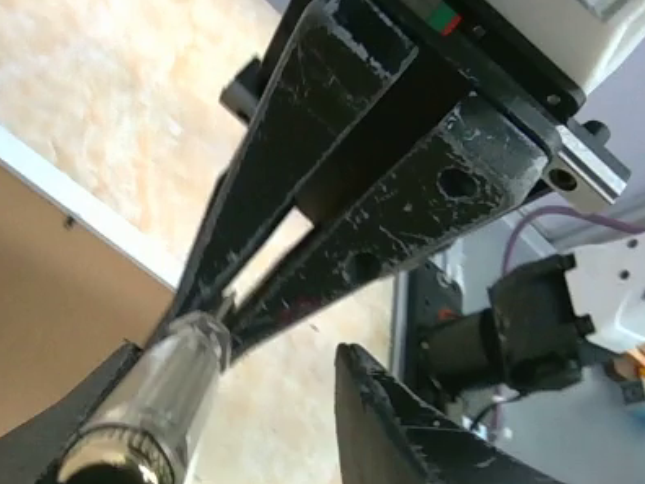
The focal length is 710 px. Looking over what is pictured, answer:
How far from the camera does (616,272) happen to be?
48.5cm

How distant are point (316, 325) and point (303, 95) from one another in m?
0.382

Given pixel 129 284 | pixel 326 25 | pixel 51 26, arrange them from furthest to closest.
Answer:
1. pixel 51 26
2. pixel 129 284
3. pixel 326 25

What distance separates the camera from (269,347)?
472 millimetres

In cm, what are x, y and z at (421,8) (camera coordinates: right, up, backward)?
(1.9, 4.5, -14.1)

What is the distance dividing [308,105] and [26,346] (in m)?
0.231

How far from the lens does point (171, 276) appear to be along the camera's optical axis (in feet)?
1.307

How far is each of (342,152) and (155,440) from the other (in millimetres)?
91

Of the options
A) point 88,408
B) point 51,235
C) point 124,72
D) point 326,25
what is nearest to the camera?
point 88,408

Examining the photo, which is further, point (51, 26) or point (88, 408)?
point (51, 26)

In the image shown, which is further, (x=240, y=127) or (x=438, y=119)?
(x=240, y=127)

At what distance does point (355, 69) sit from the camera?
138 mm

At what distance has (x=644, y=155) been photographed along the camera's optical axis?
0.820m

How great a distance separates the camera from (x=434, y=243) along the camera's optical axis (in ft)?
0.510

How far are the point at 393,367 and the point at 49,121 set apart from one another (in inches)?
12.74

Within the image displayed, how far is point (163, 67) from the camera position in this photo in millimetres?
497

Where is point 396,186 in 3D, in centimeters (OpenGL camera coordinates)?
(1.5, 1.1, -15.0)

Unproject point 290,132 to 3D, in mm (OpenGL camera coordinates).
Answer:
(-7, 23, -154)

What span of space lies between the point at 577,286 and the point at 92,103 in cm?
34.5

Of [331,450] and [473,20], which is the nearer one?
[473,20]

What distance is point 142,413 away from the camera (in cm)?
9.1

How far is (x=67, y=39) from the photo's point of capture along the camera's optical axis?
0.437 metres

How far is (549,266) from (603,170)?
1.251 feet
